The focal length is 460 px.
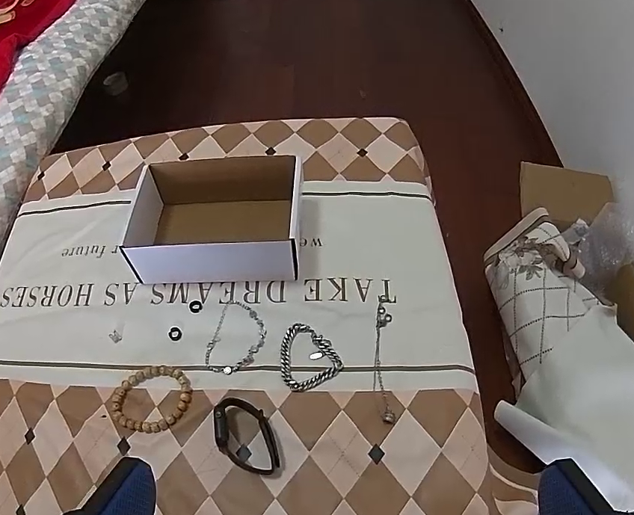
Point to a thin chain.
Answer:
[235, 337]

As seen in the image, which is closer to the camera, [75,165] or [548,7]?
[75,165]

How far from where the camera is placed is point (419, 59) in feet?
5.141

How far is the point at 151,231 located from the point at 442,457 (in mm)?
399

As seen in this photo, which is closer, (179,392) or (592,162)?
(179,392)

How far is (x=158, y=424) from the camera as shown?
397 mm

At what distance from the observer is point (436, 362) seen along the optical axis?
435 millimetres

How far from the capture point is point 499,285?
804mm

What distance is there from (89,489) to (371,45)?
1.681 m

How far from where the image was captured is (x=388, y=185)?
22.48 inches

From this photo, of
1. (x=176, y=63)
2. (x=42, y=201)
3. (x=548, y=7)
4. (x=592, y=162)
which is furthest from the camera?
(x=176, y=63)

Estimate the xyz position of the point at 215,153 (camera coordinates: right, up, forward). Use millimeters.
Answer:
(-138, 144, 612)

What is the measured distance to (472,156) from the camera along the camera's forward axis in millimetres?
1263

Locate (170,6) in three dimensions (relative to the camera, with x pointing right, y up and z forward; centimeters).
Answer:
(-71.9, 124.8, 193.7)

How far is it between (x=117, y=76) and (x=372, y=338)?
150.4cm

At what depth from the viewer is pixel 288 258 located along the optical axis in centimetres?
46.1

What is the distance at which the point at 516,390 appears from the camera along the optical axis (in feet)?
2.522

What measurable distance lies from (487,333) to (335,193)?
1.858 feet

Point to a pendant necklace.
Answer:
(389, 416)
